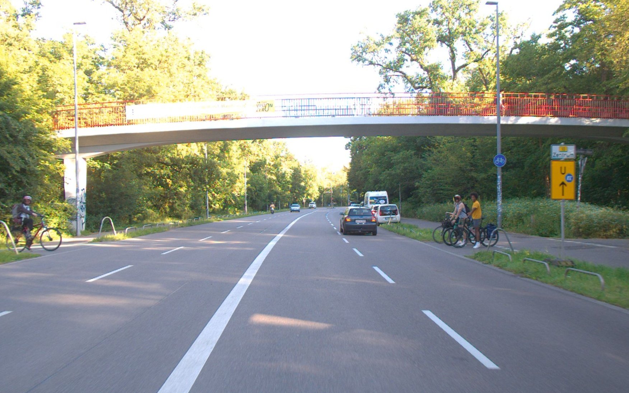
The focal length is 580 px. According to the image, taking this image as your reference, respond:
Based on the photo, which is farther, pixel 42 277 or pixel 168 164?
pixel 168 164

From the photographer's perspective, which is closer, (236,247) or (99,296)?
(99,296)

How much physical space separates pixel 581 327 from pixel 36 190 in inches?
927

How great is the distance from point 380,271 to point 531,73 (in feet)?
125

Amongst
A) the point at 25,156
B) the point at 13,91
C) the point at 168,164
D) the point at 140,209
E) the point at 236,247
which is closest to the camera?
the point at 236,247

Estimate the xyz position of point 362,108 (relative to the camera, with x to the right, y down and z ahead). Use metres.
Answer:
(2.64, -4.63, 31.95)

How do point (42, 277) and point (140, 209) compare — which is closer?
point (42, 277)

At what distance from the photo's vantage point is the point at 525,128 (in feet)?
106

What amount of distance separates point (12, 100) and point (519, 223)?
890 inches

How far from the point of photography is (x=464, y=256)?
1742cm

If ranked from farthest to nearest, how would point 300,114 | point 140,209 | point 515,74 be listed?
point 515,74, point 140,209, point 300,114

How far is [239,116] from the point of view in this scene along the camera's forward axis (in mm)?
35269

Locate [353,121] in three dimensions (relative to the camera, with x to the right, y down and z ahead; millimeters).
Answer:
(2142, -3897, 31826)

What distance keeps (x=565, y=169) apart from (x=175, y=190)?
44.9 m

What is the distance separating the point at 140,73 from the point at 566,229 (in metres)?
29.8

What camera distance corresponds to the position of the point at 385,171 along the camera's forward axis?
52.3 meters

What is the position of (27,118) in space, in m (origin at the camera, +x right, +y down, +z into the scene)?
(-12.59, -3.27, 25.41)

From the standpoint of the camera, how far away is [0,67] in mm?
24643

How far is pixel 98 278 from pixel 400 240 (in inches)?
620

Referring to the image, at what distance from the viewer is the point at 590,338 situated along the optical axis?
6.85 m

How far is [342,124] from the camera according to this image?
3179 centimetres

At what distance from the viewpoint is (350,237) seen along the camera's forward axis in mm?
26768

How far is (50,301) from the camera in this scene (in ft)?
29.5
